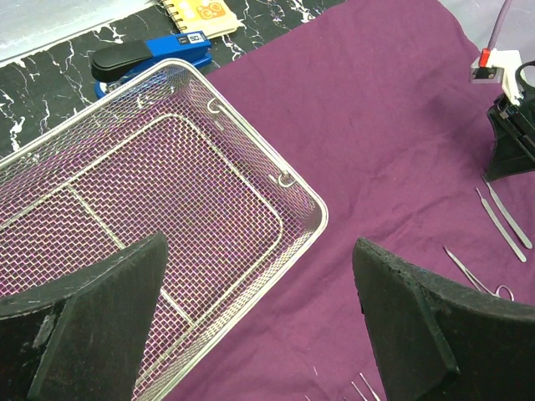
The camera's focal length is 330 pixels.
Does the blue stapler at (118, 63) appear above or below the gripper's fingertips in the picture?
The blue stapler at (118, 63) appears above the gripper's fingertips in the picture.
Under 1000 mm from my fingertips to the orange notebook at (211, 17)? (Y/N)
Y
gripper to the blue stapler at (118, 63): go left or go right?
Should be left.
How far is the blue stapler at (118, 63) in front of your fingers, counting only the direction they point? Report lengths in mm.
257 mm in the pointing direction.
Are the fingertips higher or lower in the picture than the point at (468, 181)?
In the picture, the fingertips appear lower than the point at (468, 181).
